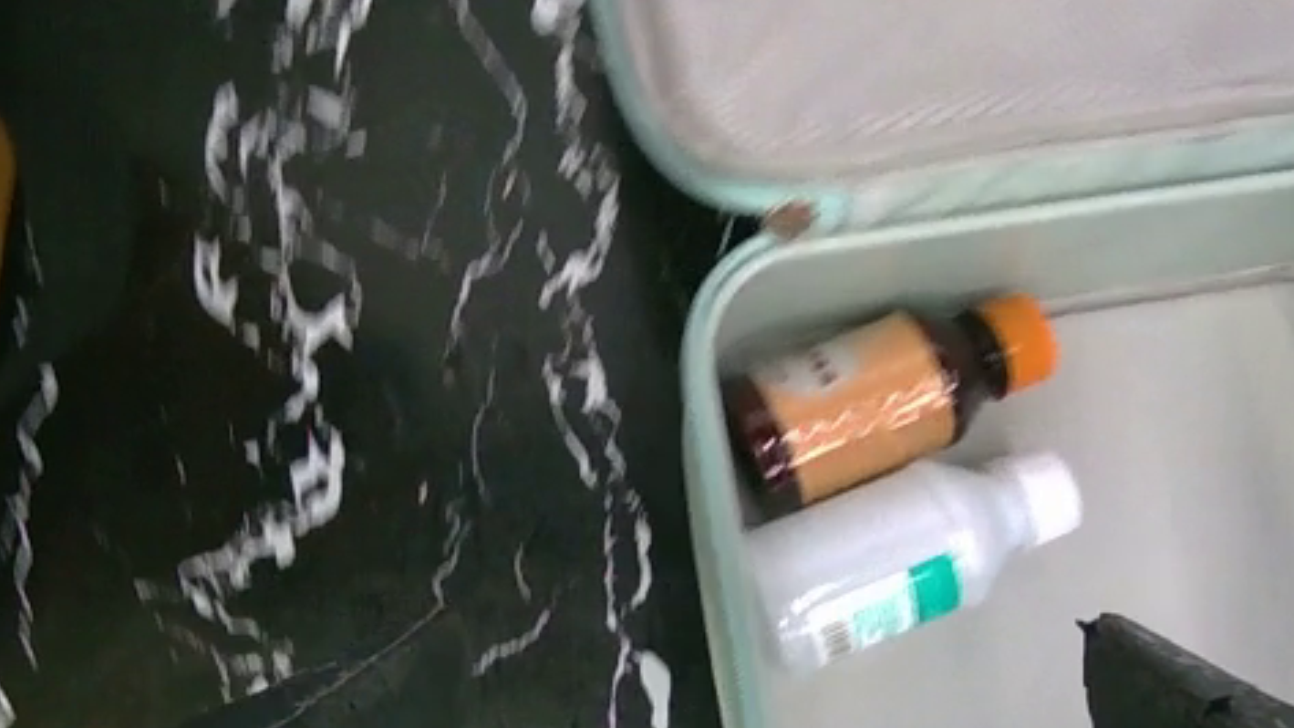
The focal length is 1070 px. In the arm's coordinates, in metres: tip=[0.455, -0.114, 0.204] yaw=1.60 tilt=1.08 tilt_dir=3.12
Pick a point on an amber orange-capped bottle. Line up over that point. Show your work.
Amber orange-capped bottle: at (871, 400)
Where the gripper would land: (728, 674)
Offset right in the image ≈ 0.041 m
Offset up in the image ≈ 0.079 m
Image right, in the arm's axes = (cos(yaw), sin(yaw)) = (cos(1.60), sin(1.60)) = (-0.029, 1.000)
Image up, in the arm's axes = (-sin(yaw), cos(yaw)) = (-1.000, -0.029)
Move = offset right · image right + offset up · image up = 0.041 · (-0.029, 1.000) + 0.079 · (-1.000, -0.029) = (-0.080, 0.039) m
Target = tip + move = (0.455, -0.114) + (-0.080, 0.039) = (0.375, -0.075) m
Length of the move = √((-0.080)² + 0.039²) = 0.089 m
Lined up to begin with (within 0.02 m)? 0.089 ≥ 0.02, so no
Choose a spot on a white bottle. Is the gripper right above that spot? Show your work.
White bottle: at (901, 551)
Where the gripper would land: (728, 674)
Offset right in the image ≈ 0.049 m
Offset up in the image ≈ 0.036 m
Image right, in the arm's axes = (cos(yaw), sin(yaw)) = (cos(1.60), sin(1.60)) = (-0.029, 1.000)
Image up, in the arm's axes = (-sin(yaw), cos(yaw)) = (-1.000, -0.029)
Move = offset right · image right + offset up · image up = 0.049 · (-0.029, 1.000) + 0.036 · (-1.000, -0.029) = (-0.037, 0.048) m
Target = tip + move = (0.455, -0.114) + (-0.037, 0.048) = (0.418, -0.066) m
Length of the move = √((-0.037)² + 0.048²) = 0.061 m
Lined up (within 0.02 m)? 0.061 ≥ 0.02, so no
